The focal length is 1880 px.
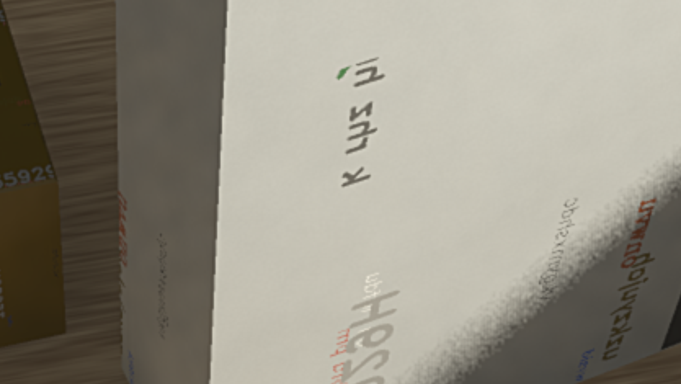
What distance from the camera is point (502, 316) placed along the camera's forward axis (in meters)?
0.485

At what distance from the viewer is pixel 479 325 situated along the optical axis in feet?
1.584

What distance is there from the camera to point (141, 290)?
0.475 meters

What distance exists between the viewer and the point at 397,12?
376mm

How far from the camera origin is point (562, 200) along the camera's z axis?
1.500 feet

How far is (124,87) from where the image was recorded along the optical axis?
43.1 cm

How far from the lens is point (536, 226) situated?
460 millimetres

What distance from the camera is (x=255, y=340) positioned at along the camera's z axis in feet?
1.438

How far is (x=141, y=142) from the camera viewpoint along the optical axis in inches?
17.06
